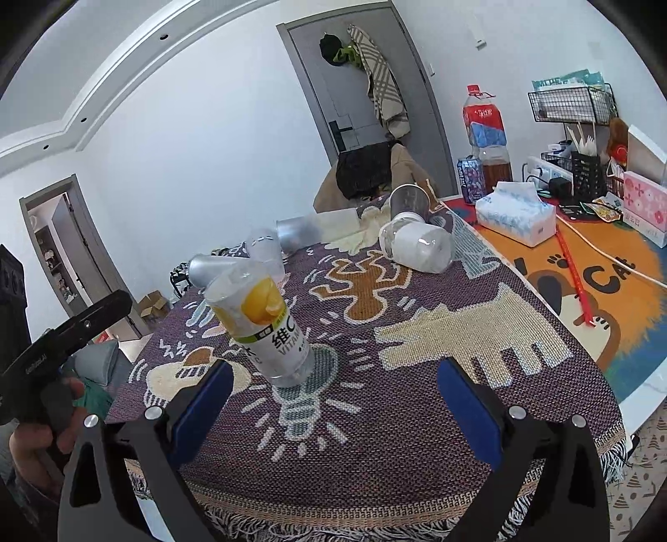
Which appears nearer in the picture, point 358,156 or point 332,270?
point 332,270

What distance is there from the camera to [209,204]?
6.085 feet

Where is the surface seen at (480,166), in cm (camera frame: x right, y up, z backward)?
(33.4, 26.9, -46.4)

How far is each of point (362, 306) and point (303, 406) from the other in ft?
0.51

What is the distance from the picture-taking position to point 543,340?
0.591 feet

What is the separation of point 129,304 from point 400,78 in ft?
6.51

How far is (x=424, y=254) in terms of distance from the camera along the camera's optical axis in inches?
12.70

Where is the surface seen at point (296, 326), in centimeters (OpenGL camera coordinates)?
(-3.6, -3.9, -24.6)

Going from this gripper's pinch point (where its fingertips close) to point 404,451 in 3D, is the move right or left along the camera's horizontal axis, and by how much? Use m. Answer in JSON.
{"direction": "right", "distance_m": 0.054}

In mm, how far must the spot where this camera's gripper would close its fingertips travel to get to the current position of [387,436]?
108

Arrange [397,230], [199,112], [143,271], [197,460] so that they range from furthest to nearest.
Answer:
1. [143,271]
2. [199,112]
3. [397,230]
4. [197,460]

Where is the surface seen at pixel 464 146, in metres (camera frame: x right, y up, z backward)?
(0.846, 0.894, -1.315)

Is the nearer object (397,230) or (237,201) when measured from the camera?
(397,230)

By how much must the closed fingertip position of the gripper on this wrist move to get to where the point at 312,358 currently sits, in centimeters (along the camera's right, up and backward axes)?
(-2.4, -4.1, -13.7)

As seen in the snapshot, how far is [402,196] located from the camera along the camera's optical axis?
1.522ft

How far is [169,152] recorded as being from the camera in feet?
5.23

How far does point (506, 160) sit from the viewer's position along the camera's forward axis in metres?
0.46

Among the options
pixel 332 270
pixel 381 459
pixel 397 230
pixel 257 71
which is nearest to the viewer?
pixel 381 459

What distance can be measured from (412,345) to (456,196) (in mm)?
546

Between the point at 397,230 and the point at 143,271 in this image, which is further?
the point at 143,271

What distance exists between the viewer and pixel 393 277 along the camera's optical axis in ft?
1.22

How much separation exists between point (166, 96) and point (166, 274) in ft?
5.65

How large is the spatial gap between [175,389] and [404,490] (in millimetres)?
330

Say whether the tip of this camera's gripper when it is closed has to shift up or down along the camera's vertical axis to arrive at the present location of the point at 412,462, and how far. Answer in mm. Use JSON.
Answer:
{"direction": "down", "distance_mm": 95}

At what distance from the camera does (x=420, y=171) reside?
873 millimetres

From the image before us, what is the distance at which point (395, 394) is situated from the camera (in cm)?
21.0

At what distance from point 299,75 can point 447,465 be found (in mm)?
2031
